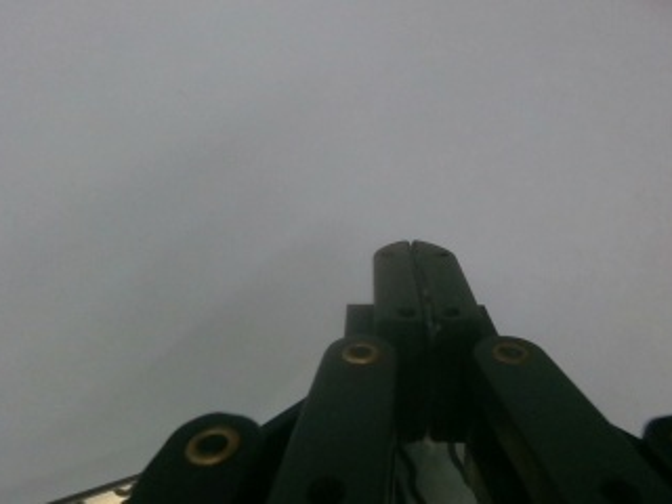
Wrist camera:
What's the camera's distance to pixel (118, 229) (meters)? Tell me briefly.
Roughly 0.166 metres.
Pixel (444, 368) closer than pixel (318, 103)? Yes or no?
yes
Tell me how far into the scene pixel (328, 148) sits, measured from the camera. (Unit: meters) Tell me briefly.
0.187 metres, roughly.
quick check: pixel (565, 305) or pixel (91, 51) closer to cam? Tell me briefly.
Pixel (565, 305) is in front.
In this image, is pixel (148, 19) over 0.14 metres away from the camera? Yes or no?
yes
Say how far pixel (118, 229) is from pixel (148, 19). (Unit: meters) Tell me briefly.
Just about 0.115 metres.
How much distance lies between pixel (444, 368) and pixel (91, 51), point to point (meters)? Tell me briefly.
I get 0.213 metres.
